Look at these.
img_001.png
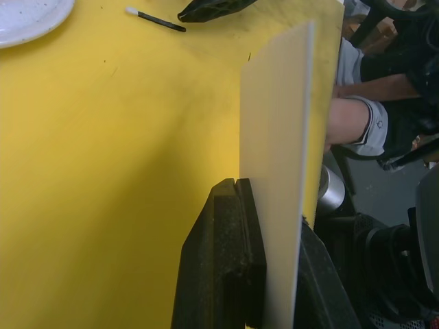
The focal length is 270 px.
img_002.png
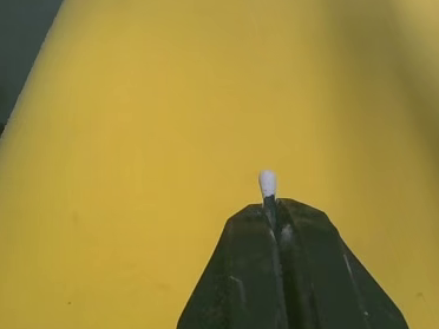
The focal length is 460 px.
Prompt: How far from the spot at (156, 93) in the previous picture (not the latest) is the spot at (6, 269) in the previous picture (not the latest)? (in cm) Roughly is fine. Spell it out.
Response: eleven centimetres

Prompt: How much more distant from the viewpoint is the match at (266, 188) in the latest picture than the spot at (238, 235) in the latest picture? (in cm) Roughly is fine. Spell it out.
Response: three centimetres

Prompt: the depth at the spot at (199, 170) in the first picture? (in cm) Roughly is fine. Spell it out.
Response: fourteen centimetres

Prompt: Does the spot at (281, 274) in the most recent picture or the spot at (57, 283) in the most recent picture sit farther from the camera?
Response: the spot at (57, 283) in the most recent picture

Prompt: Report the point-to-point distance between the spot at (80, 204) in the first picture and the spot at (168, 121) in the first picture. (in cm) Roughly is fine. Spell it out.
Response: six centimetres

